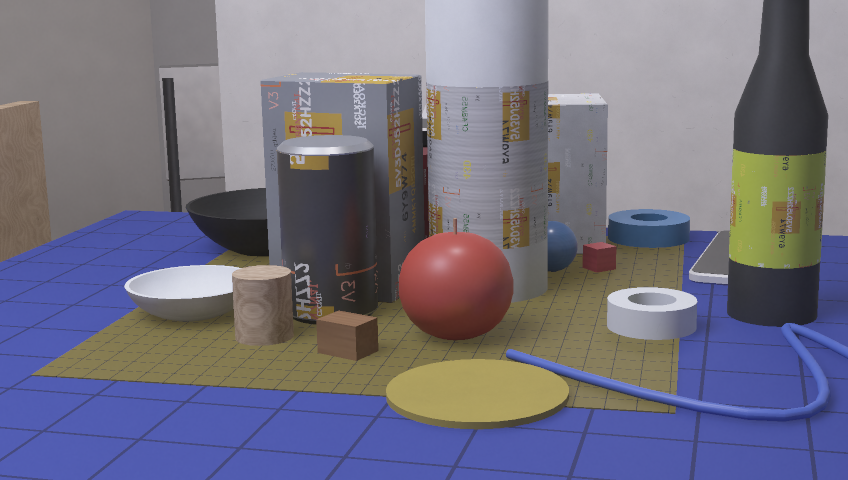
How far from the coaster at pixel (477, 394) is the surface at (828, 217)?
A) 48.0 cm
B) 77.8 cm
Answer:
B) 77.8 cm
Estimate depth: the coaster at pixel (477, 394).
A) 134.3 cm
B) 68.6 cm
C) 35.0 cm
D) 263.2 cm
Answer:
B) 68.6 cm
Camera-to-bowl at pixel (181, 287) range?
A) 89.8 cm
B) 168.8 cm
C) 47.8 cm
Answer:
A) 89.8 cm
